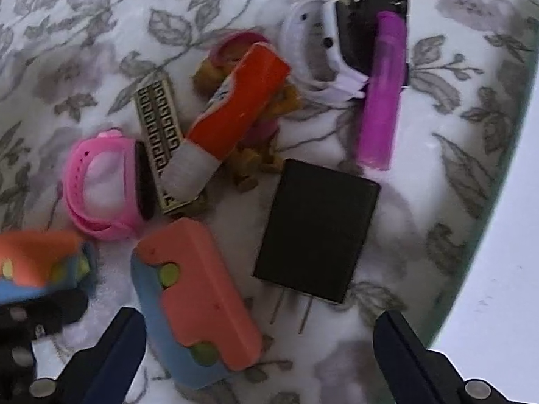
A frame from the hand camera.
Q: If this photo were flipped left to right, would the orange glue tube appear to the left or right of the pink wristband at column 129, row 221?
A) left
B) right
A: A
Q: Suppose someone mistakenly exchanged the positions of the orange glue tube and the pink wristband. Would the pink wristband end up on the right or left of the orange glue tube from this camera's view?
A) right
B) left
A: A
